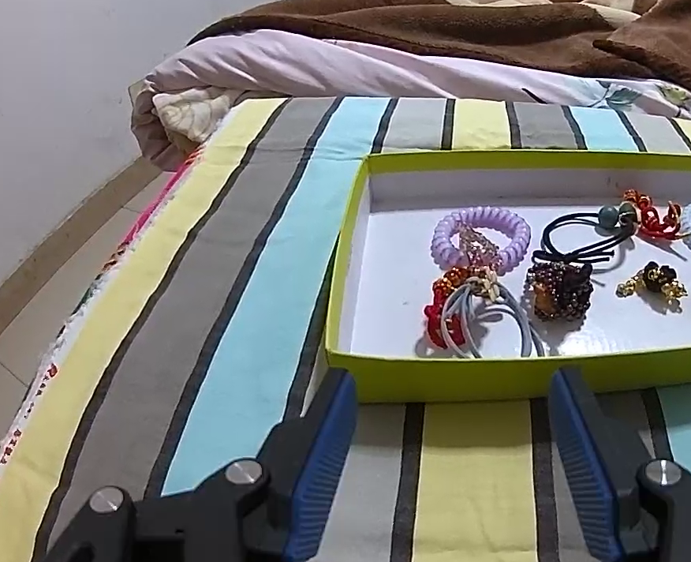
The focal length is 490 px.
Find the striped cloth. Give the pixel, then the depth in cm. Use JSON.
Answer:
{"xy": [474, 538], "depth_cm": 15.1}

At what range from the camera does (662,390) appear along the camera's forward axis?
0.176 meters

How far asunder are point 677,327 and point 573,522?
0.379ft

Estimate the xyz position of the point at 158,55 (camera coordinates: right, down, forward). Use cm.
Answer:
(-60.9, -66.8, 131.1)

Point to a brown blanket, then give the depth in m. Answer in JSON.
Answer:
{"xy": [615, 49], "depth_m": 0.540}

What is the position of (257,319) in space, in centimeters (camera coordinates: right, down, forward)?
(-4.5, 1.9, 24.5)

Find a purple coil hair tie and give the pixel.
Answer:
(480, 234)

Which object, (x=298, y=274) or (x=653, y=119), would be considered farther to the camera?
(x=653, y=119)

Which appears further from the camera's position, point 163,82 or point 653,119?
point 163,82

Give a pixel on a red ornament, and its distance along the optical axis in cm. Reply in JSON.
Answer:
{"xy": [651, 215], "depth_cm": 24.0}

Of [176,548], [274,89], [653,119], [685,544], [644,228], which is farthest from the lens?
[274,89]

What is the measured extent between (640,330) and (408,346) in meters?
0.112

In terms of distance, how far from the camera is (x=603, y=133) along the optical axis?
330mm

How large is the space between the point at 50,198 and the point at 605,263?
1305 mm

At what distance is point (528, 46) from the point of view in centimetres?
66.5

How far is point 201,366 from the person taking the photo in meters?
0.226

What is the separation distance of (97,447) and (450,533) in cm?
15.9

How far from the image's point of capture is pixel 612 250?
23.4cm

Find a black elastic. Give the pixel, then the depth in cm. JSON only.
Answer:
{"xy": [577, 239], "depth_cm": 25.1}

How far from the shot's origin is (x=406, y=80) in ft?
1.827

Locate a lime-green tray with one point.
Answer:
[583,378]

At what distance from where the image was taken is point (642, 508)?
65 mm

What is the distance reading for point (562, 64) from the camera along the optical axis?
58.9cm
